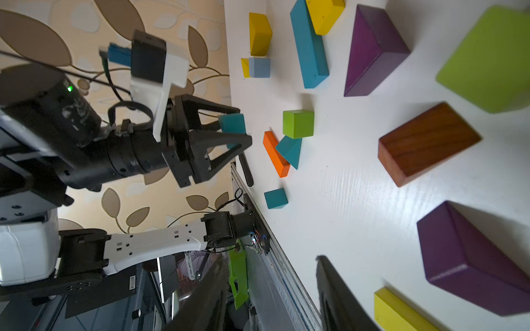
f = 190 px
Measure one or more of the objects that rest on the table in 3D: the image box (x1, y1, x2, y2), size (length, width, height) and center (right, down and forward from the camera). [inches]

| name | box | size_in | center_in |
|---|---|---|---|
| brown wooden block | [378, 102, 482, 187] | [1.7, 1.1, 1.2] | [3.8, -0.4, 4.5] |
| purple triangular block | [344, 5, 410, 97] | [2.1, 1.0, 1.1] | [3.2, -2.9, 4.9] |

